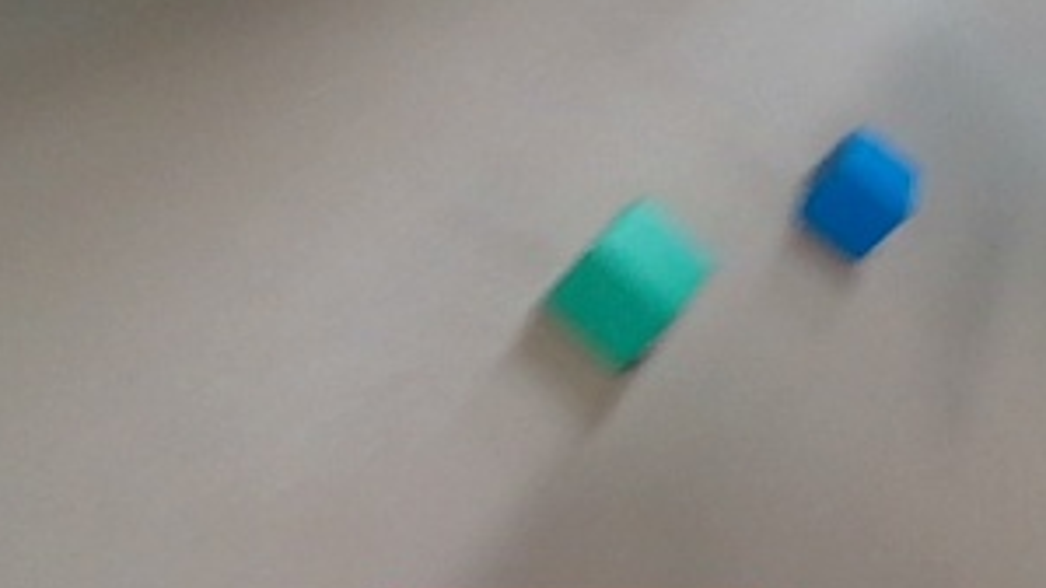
<question>Does the blue cube at (862, 190) measure narrower than 40 mm?</question>
<answer>No</answer>
<question>For the blue cube at (862, 190) to end up horizontally centred in the image, which way sideways does it need to move?</question>
<answer>left</answer>
